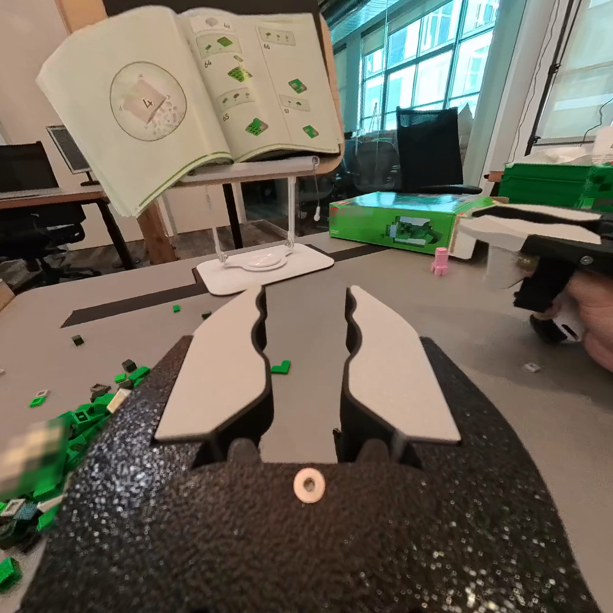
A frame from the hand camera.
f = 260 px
The open instruction booklet at (185, 89) is at a depth of 30.3 cm.
Looking through the camera, the stand at (265, 265) is about 45.3 cm away.
For the green lego box at (391, 219) versus the surface at (83, 179), the deeper object is the surface at (83, 179).
The z-distance from the camera to the surface at (309, 452) is 17.7 cm.
In camera coordinates, the surface at (359, 180) has a depth of 351.5 cm.
In this image, the depth of the surface at (291, 389) is roughly 22.6 cm.
The distance of the green lego box at (391, 219) from the surface at (291, 389) is about 40.7 cm.
The camera's distance to the surface at (317, 273) is greater than its distance to the surface at (284, 410) by 23.3 cm.
